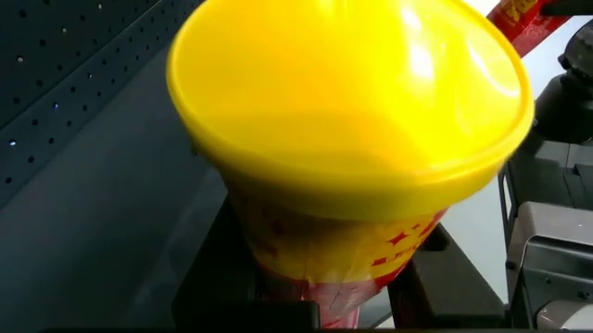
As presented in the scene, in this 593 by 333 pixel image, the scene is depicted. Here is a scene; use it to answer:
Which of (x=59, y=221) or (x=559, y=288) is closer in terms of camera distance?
(x=59, y=221)

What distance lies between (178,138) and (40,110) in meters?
0.125

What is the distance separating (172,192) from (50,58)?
174 mm

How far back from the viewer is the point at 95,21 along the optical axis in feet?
1.077

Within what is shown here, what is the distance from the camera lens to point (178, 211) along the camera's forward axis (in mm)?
271

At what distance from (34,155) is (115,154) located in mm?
68

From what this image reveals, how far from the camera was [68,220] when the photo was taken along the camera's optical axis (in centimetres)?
26.3

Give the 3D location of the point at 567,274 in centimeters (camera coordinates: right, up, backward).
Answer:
(30.9, -11.6, -34.4)

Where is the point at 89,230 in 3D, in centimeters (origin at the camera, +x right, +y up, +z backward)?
(-17.5, -5.0, -25.8)

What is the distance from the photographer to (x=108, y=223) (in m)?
0.262

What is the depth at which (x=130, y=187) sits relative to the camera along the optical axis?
285 millimetres

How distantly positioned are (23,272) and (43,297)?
0.030m

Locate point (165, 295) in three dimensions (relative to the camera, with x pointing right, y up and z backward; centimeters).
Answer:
(-9.8, -9.3, -22.8)

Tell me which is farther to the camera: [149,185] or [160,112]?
[160,112]

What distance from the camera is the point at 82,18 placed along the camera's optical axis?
31.4 centimetres

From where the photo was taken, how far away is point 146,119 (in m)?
0.342

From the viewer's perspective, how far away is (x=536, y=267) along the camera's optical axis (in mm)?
356

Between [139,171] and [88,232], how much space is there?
69mm

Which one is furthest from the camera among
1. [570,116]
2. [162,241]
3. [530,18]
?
[570,116]

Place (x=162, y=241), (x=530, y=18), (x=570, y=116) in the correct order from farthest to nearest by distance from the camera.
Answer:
(x=570, y=116) > (x=530, y=18) > (x=162, y=241)

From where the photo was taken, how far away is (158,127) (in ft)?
1.099

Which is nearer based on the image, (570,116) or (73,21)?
(73,21)

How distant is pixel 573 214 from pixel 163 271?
0.446 m
